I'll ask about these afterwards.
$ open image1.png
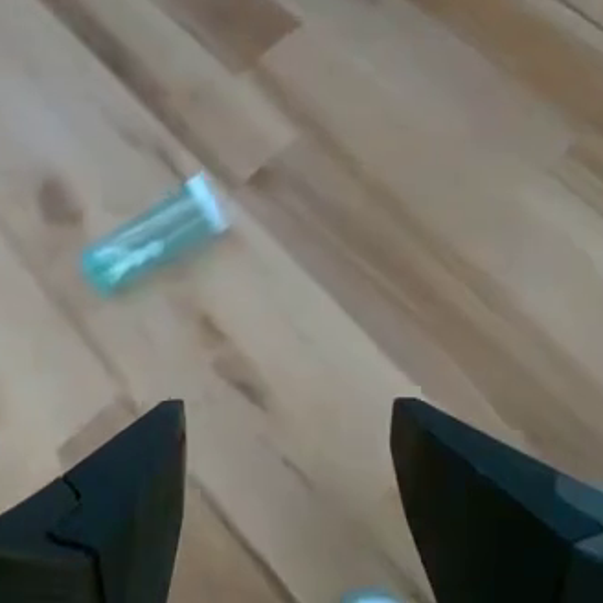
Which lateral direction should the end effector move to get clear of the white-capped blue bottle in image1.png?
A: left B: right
B
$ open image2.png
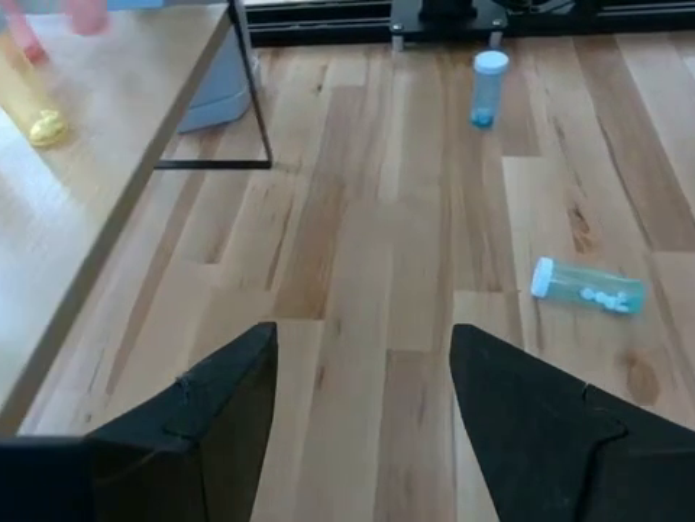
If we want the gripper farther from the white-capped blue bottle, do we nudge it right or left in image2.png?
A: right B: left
B
